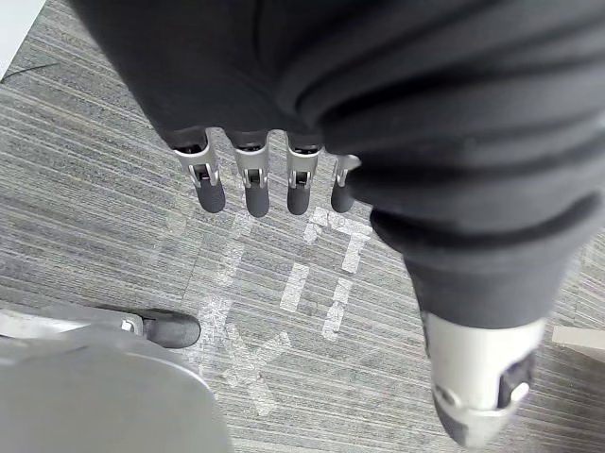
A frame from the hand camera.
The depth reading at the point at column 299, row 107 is 69 millimetres.
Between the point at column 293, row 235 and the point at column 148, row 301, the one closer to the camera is the point at column 148, row 301.
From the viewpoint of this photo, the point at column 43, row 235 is 535 millimetres away.
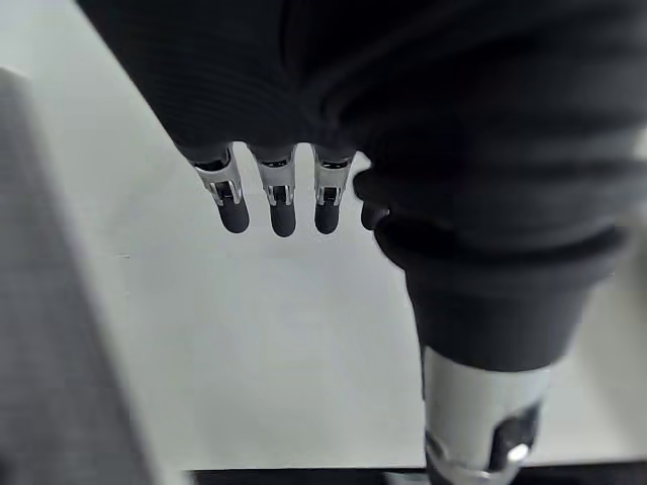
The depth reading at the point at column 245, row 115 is 76 millimetres.
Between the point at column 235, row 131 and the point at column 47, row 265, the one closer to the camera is the point at column 235, row 131.
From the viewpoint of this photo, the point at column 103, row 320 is 555 millimetres away.
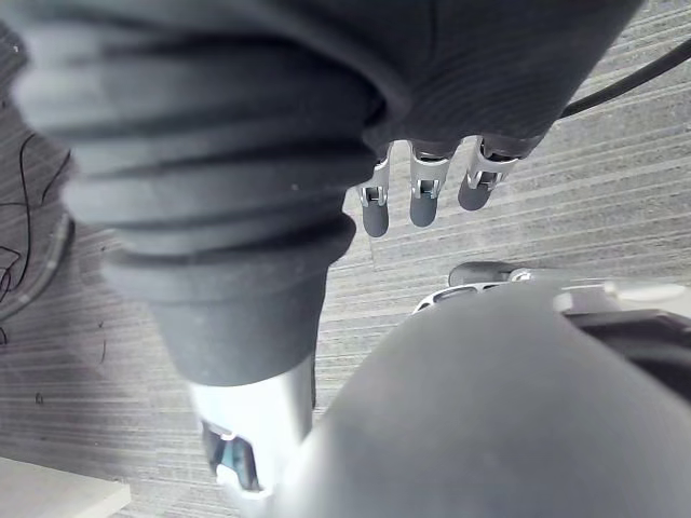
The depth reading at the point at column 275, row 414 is 79 millimetres.
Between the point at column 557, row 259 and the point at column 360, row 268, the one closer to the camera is the point at column 557, row 259.
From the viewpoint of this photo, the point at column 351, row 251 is 736 millimetres away.
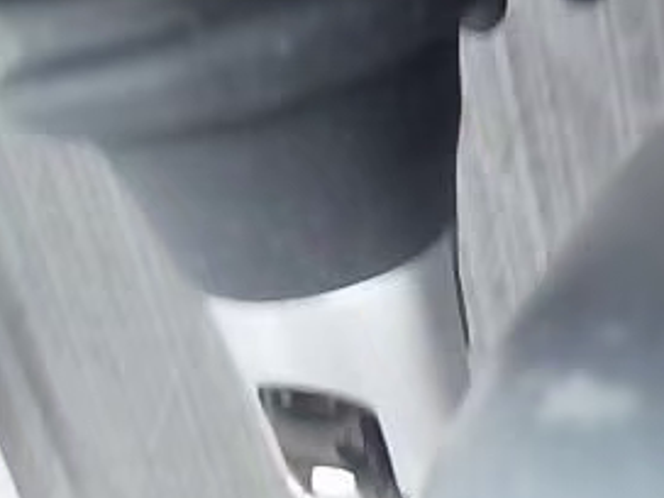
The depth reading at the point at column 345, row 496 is 86 millimetres.
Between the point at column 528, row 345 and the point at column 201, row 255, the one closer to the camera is the point at column 201, row 255.
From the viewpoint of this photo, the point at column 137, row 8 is 55 millimetres away.
